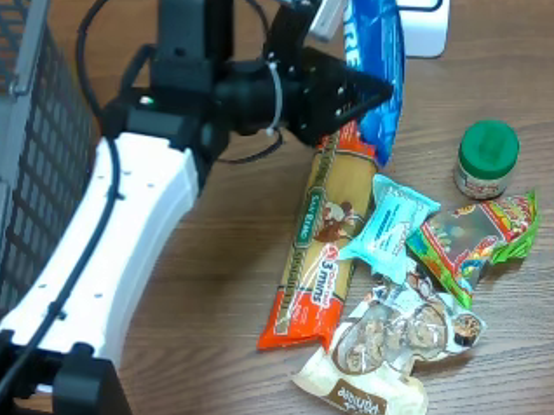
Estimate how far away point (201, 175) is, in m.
0.591
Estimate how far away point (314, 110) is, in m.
0.664
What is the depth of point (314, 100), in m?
0.659
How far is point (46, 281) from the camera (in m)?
0.475
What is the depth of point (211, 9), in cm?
60.3
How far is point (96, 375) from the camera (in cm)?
42.9
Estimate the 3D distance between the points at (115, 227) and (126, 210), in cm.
1.6
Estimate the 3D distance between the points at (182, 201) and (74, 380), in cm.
17.3
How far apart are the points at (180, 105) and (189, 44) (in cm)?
5.5
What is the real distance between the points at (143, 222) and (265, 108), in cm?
19.3
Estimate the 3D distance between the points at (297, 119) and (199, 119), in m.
0.141
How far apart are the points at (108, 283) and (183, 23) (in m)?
0.220
